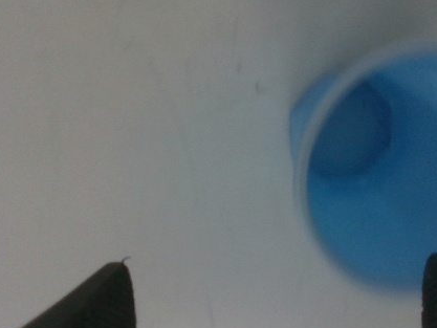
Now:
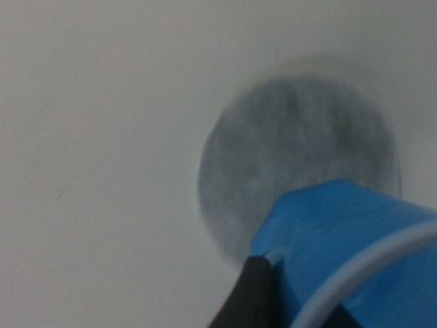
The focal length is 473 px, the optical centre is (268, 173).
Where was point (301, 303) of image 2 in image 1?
on the gripper
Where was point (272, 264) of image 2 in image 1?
on the gripper
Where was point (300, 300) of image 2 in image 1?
on the gripper
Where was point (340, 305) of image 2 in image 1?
on the gripper
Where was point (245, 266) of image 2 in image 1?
on the gripper
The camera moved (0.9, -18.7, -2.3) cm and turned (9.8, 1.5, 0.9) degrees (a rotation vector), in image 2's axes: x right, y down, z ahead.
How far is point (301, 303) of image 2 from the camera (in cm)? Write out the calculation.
In image 1: it moves with the camera, so can't triangulate
Depth by eye ≈ 9.1 cm
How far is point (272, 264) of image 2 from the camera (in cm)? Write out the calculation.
In image 1: it moves with the camera, so can't triangulate
Depth by eye ≈ 11.1 cm
